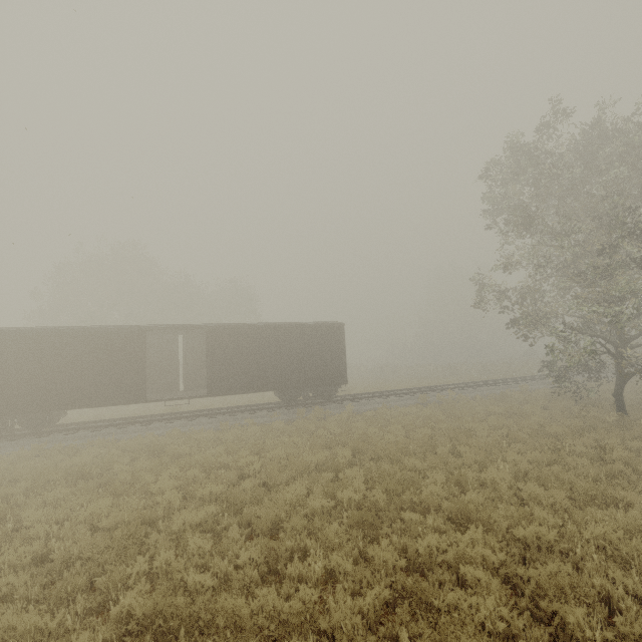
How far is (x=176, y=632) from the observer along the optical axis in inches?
166

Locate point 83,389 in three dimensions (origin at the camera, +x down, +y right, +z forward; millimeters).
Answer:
(3149, -10872, 14711)

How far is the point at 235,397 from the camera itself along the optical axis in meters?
26.2

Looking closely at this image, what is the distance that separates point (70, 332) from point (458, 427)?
17.4m

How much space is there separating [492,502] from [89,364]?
1659cm

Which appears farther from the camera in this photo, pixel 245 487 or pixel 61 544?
pixel 245 487

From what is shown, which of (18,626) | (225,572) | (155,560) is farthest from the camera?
(155,560)

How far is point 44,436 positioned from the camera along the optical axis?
46.9 ft

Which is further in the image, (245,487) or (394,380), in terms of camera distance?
(394,380)

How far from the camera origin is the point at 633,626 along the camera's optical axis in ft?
12.1

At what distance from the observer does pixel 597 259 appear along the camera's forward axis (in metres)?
12.7

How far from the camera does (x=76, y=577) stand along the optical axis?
17.0 ft

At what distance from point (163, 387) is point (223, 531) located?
1392 centimetres

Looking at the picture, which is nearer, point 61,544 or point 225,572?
point 225,572

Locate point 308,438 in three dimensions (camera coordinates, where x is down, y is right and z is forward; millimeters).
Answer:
(4862, -517, 13242)

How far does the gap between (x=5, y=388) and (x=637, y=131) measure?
2709cm

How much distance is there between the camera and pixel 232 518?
707 centimetres

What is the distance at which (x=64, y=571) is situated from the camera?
542cm

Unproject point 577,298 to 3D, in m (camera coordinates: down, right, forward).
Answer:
(-0.93, 10.61, 13.29)

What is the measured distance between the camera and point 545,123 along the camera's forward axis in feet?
47.9

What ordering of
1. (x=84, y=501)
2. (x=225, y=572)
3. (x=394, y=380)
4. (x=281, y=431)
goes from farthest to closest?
1. (x=394, y=380)
2. (x=281, y=431)
3. (x=84, y=501)
4. (x=225, y=572)

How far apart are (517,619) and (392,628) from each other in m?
1.55
